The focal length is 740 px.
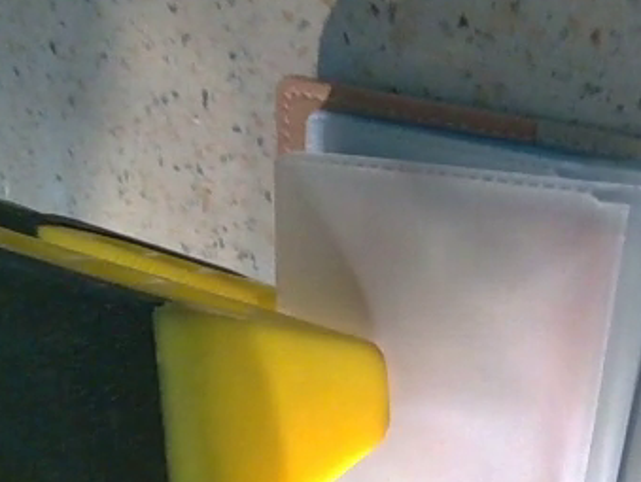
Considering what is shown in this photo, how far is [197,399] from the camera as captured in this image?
89mm

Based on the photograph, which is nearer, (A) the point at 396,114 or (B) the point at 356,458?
(B) the point at 356,458

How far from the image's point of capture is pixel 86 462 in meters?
0.09

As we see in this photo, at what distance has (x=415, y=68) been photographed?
134 millimetres

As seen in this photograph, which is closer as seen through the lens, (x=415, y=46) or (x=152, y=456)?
(x=152, y=456)

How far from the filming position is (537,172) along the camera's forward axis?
0.10 metres

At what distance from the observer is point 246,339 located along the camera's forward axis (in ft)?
0.31

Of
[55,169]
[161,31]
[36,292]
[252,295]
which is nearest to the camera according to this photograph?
[36,292]

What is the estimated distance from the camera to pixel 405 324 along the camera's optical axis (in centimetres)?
12.7

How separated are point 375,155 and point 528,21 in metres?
0.03

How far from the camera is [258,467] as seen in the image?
94 millimetres

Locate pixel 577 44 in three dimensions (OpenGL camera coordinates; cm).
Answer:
(3.9, 3.0, -11.0)

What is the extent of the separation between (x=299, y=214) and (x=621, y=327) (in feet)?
0.19

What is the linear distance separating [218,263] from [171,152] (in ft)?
0.10

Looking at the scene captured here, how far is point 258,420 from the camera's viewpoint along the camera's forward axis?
9.4cm

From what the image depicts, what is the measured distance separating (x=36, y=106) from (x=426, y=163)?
0.17 m

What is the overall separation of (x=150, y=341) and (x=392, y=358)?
0.176 feet

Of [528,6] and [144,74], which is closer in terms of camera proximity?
[528,6]

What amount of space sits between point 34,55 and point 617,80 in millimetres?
188

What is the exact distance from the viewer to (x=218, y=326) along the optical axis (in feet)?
0.30

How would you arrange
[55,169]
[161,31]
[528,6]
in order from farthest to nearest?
[55,169], [161,31], [528,6]

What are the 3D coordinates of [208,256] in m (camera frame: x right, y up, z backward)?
(-0.028, -0.004, -0.195)

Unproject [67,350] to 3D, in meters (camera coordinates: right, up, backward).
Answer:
(-0.029, -0.013, -0.088)
